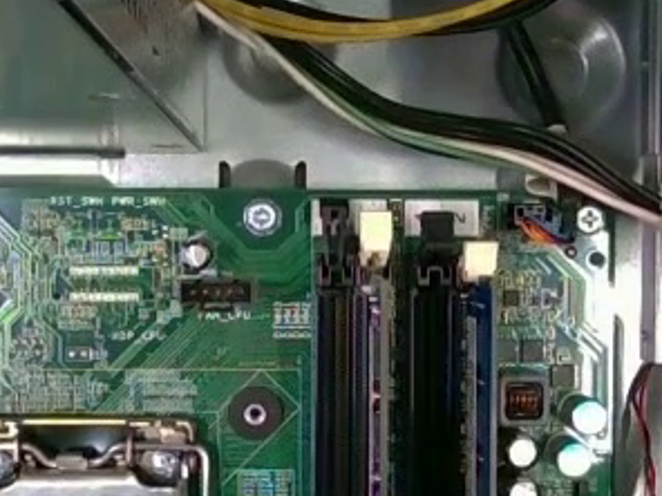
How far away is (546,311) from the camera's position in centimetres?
19.8

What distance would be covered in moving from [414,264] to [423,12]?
61 millimetres

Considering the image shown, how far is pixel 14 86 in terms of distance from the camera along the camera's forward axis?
0.121 meters

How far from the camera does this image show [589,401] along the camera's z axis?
192 mm

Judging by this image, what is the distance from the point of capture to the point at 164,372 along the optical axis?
0.194 meters

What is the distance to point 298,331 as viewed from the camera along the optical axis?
7.69 inches

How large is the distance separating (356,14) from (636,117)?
6.9 cm

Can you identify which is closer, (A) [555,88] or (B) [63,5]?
(B) [63,5]

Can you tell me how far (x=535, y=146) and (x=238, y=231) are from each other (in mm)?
67

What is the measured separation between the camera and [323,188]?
204 mm

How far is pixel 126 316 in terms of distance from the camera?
7.64 inches

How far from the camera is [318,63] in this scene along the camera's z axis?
0.186m

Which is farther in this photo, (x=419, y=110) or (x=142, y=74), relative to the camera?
(x=419, y=110)

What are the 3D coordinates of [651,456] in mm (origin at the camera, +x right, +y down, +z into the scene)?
(77, 50, 210)

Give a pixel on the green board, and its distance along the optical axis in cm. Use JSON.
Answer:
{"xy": [99, 293], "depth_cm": 19.4}

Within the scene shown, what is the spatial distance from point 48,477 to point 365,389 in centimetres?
7.1

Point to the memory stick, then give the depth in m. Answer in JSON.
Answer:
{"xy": [426, 427], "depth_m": 0.187}

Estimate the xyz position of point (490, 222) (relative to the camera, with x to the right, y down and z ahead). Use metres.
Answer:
(0.035, -0.006, 0.196)

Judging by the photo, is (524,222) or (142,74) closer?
(142,74)
